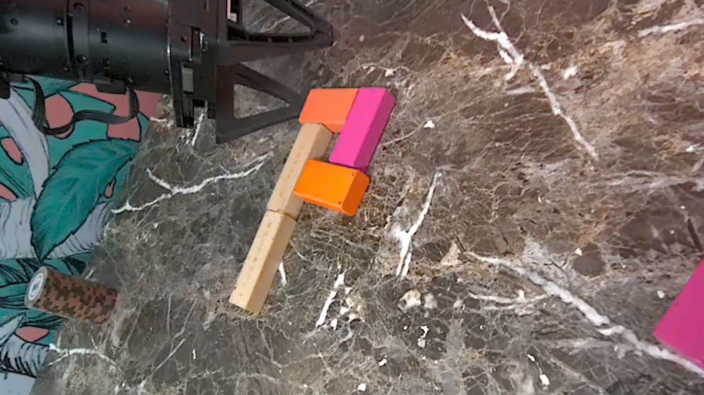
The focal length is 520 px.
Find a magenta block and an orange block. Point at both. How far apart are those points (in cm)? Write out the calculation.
Magenta block: at (372, 107), depth ~ 38.3 cm
Orange block: at (331, 187), depth ~ 38.0 cm
Gap across the image ~ 6.3 cm
Depth gap = 38.3 - 38.0 = 0.3 cm
Straight-line distance = sqrt(gap across the image**2 + depth gap**2) = sqrt(6.3**2 + 0.3**2) = 6.3 cm
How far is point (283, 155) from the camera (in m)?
0.460
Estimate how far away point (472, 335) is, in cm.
29.1
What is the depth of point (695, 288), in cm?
22.1
